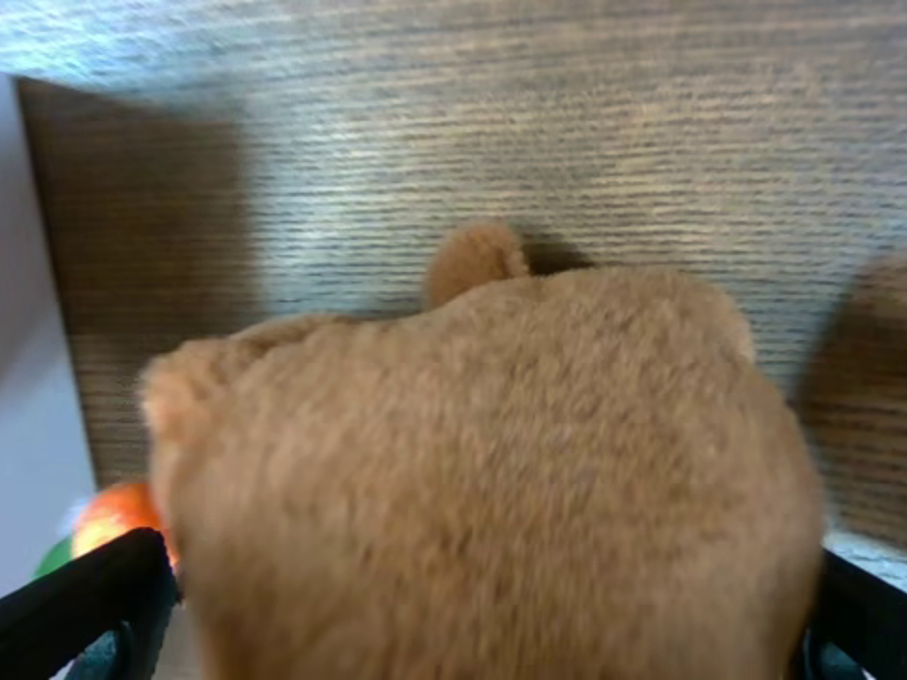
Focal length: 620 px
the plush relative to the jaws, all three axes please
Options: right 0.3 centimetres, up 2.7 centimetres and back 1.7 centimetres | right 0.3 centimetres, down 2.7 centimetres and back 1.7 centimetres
right 0.3 centimetres, up 2.7 centimetres and back 1.7 centimetres

